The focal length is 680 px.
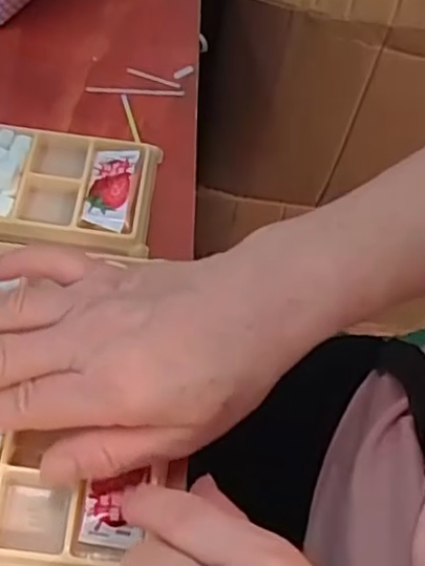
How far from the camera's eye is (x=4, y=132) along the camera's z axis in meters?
0.393

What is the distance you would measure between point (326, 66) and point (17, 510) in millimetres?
512

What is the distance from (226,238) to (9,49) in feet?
1.797

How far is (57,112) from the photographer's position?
0.422m

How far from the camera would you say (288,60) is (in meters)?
0.658

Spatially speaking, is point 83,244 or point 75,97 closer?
point 83,244

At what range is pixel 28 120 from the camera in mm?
416

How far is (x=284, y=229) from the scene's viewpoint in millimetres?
317

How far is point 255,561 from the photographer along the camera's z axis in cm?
23.8

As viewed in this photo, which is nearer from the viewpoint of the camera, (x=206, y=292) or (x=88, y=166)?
(x=206, y=292)

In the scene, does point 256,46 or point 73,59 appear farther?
point 256,46

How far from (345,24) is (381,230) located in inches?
14.95

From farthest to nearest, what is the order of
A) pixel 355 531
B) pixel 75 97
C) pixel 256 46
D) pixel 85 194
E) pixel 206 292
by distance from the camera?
pixel 256 46 > pixel 75 97 > pixel 85 194 > pixel 355 531 > pixel 206 292

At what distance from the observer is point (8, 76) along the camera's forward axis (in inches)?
16.98

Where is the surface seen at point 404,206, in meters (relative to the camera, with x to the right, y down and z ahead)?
(0.089, -0.037, 0.327)

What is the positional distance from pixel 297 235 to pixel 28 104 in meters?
0.211

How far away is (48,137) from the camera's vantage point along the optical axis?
0.402 m

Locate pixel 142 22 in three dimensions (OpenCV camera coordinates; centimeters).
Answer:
(-5.0, -18.7, 47.2)

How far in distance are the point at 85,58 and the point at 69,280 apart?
0.671ft

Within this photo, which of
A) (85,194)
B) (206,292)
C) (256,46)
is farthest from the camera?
(256,46)

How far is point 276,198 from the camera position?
884 mm

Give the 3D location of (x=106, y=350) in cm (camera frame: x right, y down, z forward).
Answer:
(-4.4, 2.7, 28.5)

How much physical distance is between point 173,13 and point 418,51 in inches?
10.95
